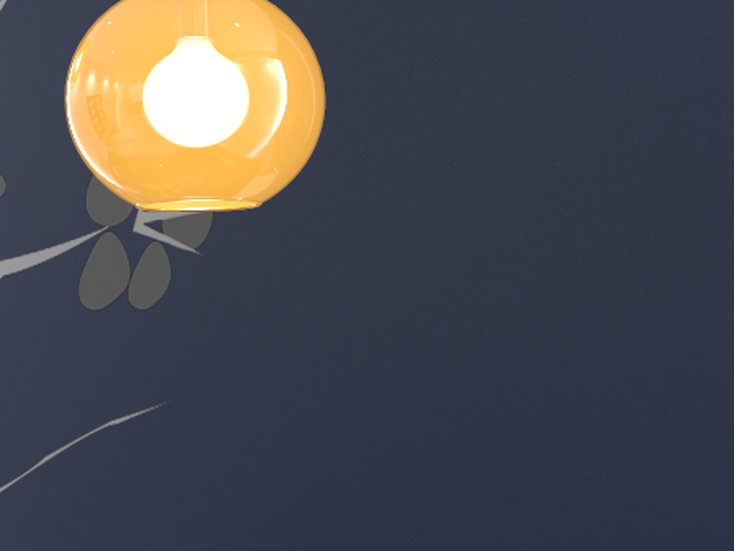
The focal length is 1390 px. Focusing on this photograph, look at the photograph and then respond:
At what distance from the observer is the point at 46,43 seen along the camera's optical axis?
13.5 ft

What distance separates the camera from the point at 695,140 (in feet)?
10.2

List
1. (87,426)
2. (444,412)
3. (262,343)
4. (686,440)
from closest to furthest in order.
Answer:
1. (686,440)
2. (444,412)
3. (262,343)
4. (87,426)

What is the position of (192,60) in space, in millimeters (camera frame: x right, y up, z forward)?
(-221, 271, 1749)

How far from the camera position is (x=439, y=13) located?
136 inches

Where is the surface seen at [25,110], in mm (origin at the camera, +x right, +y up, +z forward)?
(-1022, 493, 4136)

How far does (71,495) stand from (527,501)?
143cm

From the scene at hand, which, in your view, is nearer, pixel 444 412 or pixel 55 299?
pixel 444 412

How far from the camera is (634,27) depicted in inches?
126

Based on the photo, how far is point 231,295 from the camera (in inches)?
147

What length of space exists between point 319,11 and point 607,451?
135 centimetres

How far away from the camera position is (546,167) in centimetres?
330

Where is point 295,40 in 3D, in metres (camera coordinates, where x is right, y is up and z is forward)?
(-0.10, 0.31, 1.85)

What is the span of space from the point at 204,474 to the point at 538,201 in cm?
121

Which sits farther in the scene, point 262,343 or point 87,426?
point 87,426

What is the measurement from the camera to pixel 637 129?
319cm

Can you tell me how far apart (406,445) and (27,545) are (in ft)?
4.37

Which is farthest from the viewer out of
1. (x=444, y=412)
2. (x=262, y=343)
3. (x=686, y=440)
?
(x=262, y=343)

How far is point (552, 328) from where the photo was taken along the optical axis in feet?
10.8

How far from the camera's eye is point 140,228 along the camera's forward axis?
3.91 m

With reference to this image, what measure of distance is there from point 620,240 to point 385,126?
69 centimetres

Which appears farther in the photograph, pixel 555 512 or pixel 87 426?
pixel 87 426

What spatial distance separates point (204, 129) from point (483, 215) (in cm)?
169
